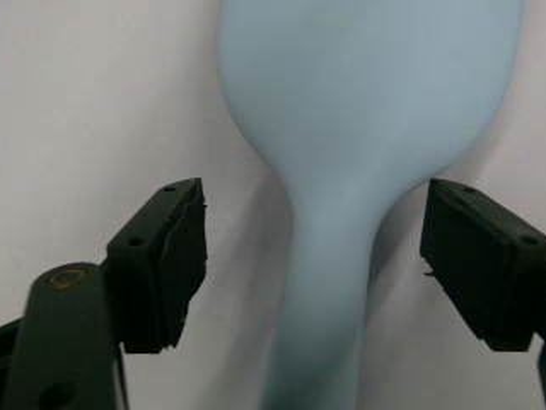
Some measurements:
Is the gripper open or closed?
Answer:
The gripper is open.
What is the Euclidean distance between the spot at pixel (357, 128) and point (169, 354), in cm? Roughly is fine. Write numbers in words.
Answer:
nine centimetres
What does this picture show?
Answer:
A light blue utensil that looks like a spatula or spoon lies on a pale surface between two black gripper fingers.
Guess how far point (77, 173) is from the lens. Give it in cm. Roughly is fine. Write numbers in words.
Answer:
thirteen centimetres
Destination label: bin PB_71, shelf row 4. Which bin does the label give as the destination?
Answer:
The label gives bin PB_71.
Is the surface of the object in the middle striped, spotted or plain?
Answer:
Plain
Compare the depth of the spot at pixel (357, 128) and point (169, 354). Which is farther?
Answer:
point (169, 354)
